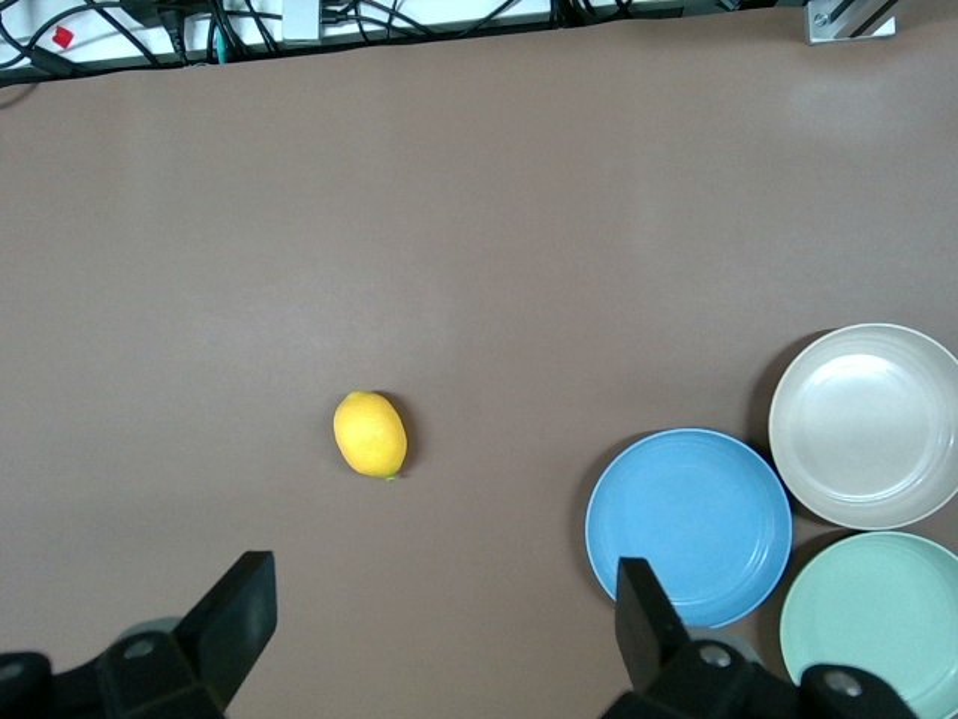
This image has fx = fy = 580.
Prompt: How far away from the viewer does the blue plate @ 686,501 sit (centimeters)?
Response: Around 57.3cm.

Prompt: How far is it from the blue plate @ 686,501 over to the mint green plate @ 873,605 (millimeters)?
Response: They're about 206mm apart.

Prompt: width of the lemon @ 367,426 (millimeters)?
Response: Approximately 64mm.

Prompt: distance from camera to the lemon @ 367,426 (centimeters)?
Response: Close to 53.7cm.

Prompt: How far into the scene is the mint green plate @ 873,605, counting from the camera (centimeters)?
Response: I'd estimate 56.1cm.

